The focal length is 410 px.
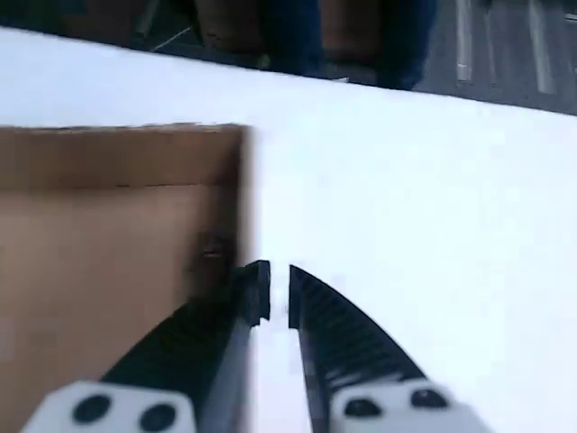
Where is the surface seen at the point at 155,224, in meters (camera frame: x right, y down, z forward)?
(-0.076, 0.004, 0.216)

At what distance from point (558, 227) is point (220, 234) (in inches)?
7.33

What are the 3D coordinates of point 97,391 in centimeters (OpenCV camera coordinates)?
(-3.7, 3.3, 7.6)

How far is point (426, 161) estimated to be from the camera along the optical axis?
0.24 metres

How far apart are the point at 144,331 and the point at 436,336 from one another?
14.1 centimetres

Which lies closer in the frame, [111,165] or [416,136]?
[111,165]

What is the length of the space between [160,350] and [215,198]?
0.453ft

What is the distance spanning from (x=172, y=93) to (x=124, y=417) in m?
0.22

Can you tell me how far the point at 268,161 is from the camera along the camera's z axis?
236 mm

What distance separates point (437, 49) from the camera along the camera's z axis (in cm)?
121.2

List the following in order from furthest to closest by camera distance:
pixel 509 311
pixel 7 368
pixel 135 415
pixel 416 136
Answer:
pixel 416 136 > pixel 509 311 > pixel 7 368 > pixel 135 415

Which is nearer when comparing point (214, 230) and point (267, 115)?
point (214, 230)

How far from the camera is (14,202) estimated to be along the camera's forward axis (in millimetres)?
217

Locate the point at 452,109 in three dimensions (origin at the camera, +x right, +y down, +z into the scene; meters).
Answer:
(0.097, -0.067, 0.256)

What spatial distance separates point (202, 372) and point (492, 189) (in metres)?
0.20

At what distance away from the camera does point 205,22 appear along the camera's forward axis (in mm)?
1025

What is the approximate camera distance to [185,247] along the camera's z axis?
211 millimetres

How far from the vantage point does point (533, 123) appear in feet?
0.83

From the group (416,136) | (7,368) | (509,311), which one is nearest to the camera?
(7,368)

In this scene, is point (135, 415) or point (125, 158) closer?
point (135, 415)

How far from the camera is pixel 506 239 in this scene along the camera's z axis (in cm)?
22.3

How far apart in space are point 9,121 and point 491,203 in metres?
0.28

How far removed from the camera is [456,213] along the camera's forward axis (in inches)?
8.97
